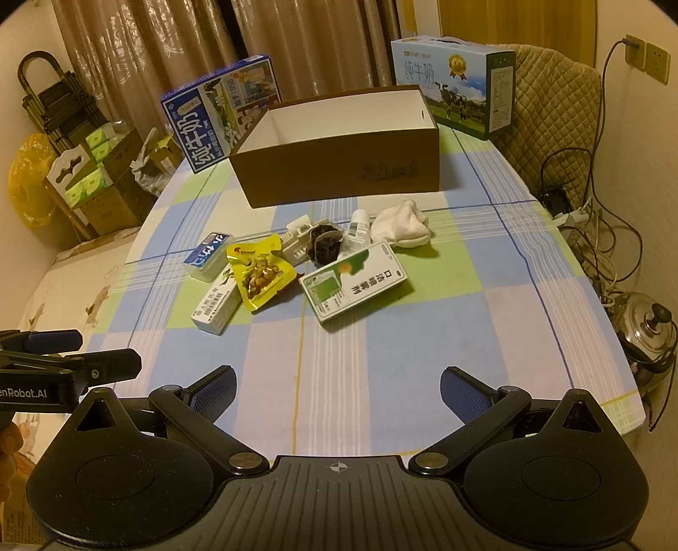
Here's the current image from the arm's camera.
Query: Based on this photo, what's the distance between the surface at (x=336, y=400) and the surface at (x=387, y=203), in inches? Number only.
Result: 13.0
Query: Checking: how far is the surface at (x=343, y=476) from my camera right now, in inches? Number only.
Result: 2.1
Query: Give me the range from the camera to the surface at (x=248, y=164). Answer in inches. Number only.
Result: 19.2
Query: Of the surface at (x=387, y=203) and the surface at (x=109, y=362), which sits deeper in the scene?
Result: surface at (x=387, y=203)
